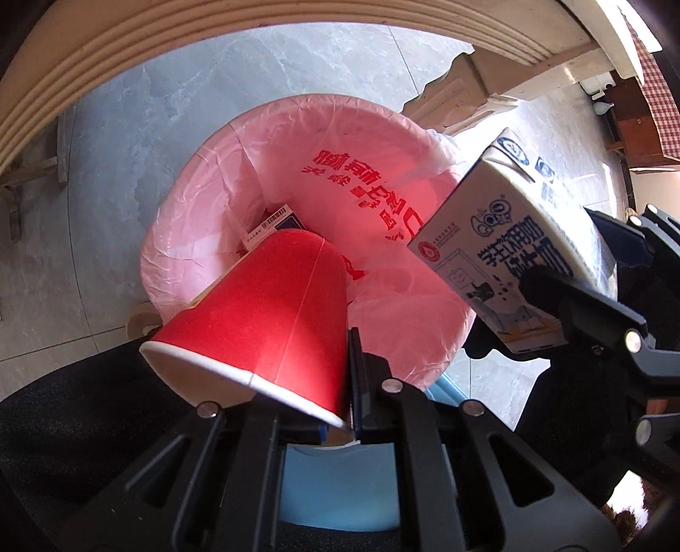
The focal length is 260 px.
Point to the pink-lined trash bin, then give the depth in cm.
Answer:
[204,204], 17.1 cm

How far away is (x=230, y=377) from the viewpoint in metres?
0.06

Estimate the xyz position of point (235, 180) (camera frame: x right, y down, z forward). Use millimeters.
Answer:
(-88, -78, 199)

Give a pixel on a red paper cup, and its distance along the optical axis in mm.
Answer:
(264, 322), 77 mm

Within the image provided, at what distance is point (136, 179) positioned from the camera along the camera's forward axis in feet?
1.11

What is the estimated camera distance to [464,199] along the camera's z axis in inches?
3.08

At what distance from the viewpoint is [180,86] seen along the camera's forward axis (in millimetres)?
337

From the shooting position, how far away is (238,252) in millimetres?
336

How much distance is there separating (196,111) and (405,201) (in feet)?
1.33

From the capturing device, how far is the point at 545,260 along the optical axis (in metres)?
0.07

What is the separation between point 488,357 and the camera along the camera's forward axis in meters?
0.57

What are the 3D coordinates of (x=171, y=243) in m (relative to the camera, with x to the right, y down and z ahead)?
(-0.108, -0.018, 0.142)

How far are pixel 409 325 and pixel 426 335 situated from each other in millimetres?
28

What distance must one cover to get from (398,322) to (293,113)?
8.62 inches

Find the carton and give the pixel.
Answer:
(510, 254)

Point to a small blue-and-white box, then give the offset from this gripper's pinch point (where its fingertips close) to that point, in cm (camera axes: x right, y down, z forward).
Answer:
(272, 223), offset (-9.1, -10.1, 21.2)

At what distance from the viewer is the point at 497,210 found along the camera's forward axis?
0.233 feet

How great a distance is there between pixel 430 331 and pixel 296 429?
186mm

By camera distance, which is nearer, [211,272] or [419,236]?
[419,236]

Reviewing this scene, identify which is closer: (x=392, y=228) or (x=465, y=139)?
(x=392, y=228)

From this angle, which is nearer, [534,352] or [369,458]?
[534,352]
